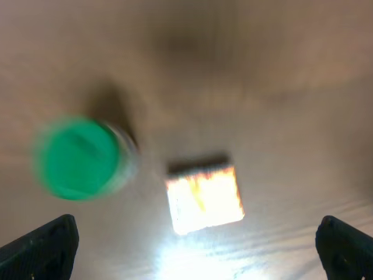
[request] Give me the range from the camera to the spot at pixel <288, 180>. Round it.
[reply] 0.28 m
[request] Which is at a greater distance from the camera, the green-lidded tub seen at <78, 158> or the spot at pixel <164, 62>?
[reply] the spot at pixel <164, 62>
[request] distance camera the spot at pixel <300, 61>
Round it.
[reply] 0.28 m
